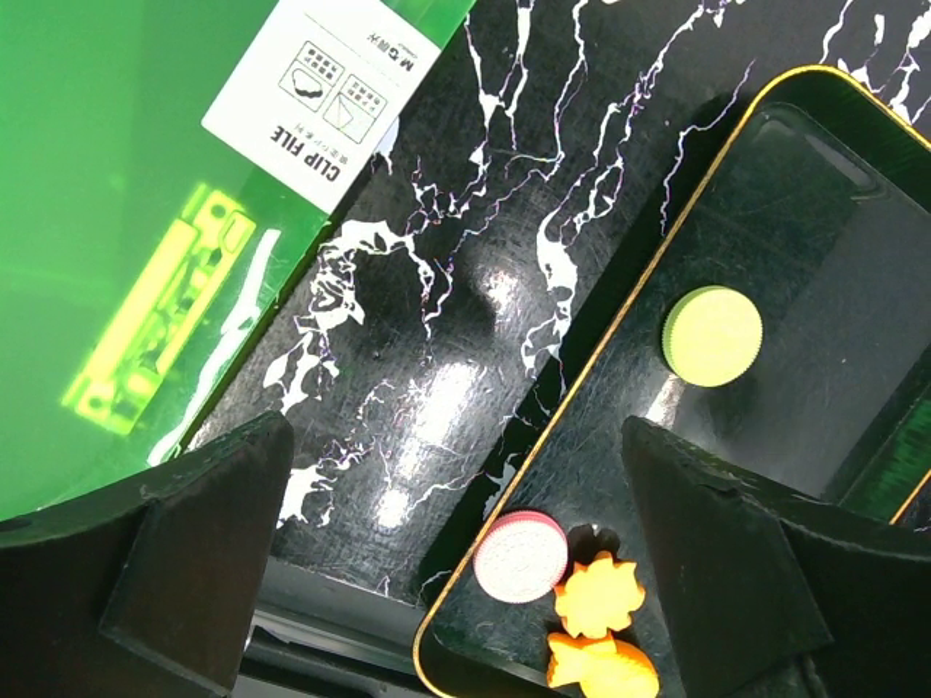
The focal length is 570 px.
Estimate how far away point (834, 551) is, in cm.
6.7
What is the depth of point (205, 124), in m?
0.194
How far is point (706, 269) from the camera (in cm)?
25.1
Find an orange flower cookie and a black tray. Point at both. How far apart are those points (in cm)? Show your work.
Orange flower cookie: pixel (597, 602), depth: about 26.5 cm
Black tray: pixel (806, 217), depth: about 25.2 cm
Difference in the image plane: about 20.0 cm
Depth difference = 26.5 - 25.2 = 1.3 cm
Straight-line distance = sqrt(difference in the image plane^2 + depth difference^2) = sqrt(20.0^2 + 1.3^2) = 20.0 cm
